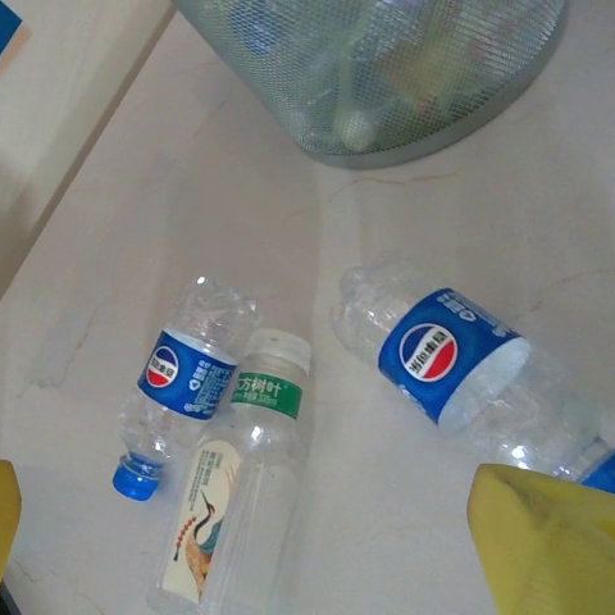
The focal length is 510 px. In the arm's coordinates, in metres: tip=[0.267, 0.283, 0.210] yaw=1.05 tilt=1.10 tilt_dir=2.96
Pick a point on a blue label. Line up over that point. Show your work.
Blue label: pixel (446, 336)
Where the gripper would land: (473, 556)
Gap right in the picture ≈ 0.019 m (measured parallel to the ground, though from here the point appears left of the landing spot)
Gap up in the picture ≈ 0.085 m
Picture right, in the arm's axes = (cos(yaw), sin(yaw)) = (cos(1.05), sin(1.05)) = (0.498, 0.867)
Picture up, in the arm's axes = (-sin(yaw), cos(yaw)) = (-0.867, 0.498)
Move = gap right × picture right + gap up × picture up = 0.019 × (0.498, 0.867) + 0.085 × (-0.867, 0.498) = (-0.064, 0.059) m
Target = tip + move = (0.267, 0.283) + (-0.064, 0.059) = (0.203, 0.342) m
Distance to move = √((-0.064)² + 0.059²) = 0.087 m
Lined up already (within 0.02 m)? 0.087 ≥ 0.02, so no
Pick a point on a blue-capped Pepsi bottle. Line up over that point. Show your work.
Blue-capped Pepsi bottle: pixel (181, 387)
Where the gripper would land: (473, 556)
Gap right in the picture ≈ -0.143 m
Gap up in the picture ≈ 0.098 m
Picture right, in the arm's axes = (cos(yaw), sin(yaw)) = (cos(1.05), sin(1.05)) = (0.498, 0.867)
Picture up, in the arm's axes = (-sin(yaw), cos(yaw)) = (-0.867, 0.498)
Move = gap right × picture right + gap up × picture up = -0.143 × (0.498, 0.867) + 0.098 × (-0.867, 0.498) = (-0.156, -0.075) m
Target = tip + move = (0.267, 0.283) + (-0.156, -0.075) = (0.111, 0.208) m
Distance to move = √((-0.156)² + (-0.075)²) = 0.173 m
Lined up already (within 0.02 m)? 0.173 ≥ 0.02, so no
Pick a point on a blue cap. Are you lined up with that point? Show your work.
Blue cap: pixel (135, 486)
Where the gripper would land: (473, 556)
Gap right in the picture ≈ -0.197 m
Gap up in the picture ≈ 0.047 m
Picture right, in the arm's axes = (cos(yaw), sin(yaw)) = (cos(1.05), sin(1.05)) = (0.498, 0.867)
Picture up, in the arm's axes = (-sin(yaw), cos(yaw)) = (-0.867, 0.498)
Move = gap right × picture right + gap up × picture up = -0.197 × (0.498, 0.867) + 0.047 × (-0.867, 0.498) = (-0.139, -0.147) m
Target = tip + move = (0.267, 0.283) + (-0.139, -0.147) = (0.128, 0.136) m
Distance to move = √((-0.139)² + (-0.147)²) = 0.202 m
Lined up (within 0.02 m)? 0.202 ≥ 0.02, so no
